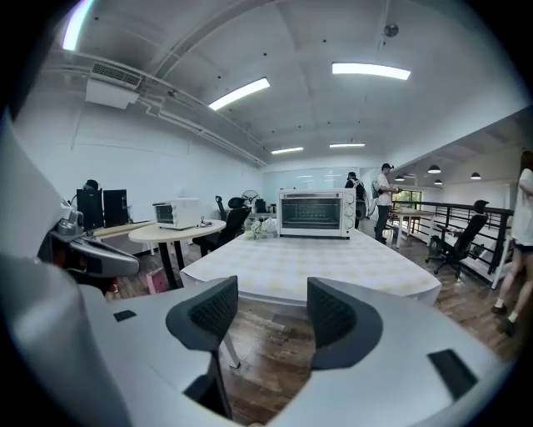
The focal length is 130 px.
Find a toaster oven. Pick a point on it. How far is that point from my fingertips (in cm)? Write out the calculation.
Where the fingertips would meet: pixel (262, 274), depth ≈ 10.7 cm
Toaster oven: pixel (315, 213), depth ≈ 69.9 cm
Forward = object depth − fingertip depth = 69.9 − 10.7 = 59.2 cm
Right of the fingertips ≈ 26.4 cm
Down from the fingertips ≈ -6.5 cm
Total distance = √(forward² + right² + down²) = √(59.2² + 26.4² + (-6.5)²) = 65.1 cm
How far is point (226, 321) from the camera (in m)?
0.071
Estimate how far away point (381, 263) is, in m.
0.374
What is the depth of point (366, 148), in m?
4.290
